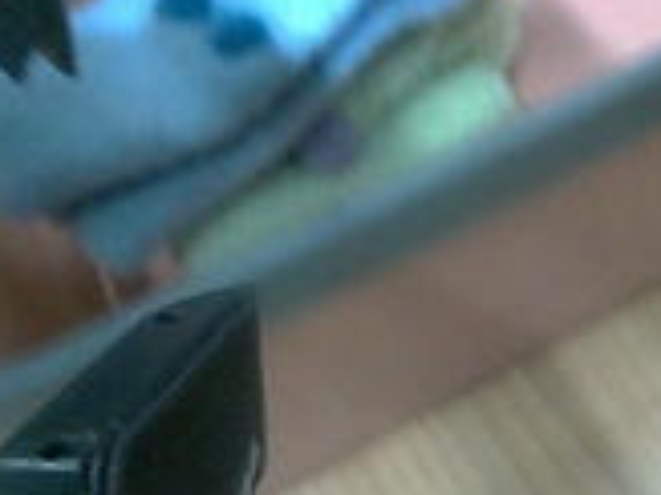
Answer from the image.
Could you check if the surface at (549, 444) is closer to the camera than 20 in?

yes

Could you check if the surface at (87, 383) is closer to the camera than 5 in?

yes

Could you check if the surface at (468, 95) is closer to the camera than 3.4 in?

no

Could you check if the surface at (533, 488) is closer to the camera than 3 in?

no

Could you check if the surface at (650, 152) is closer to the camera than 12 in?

yes

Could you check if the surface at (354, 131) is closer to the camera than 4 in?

no

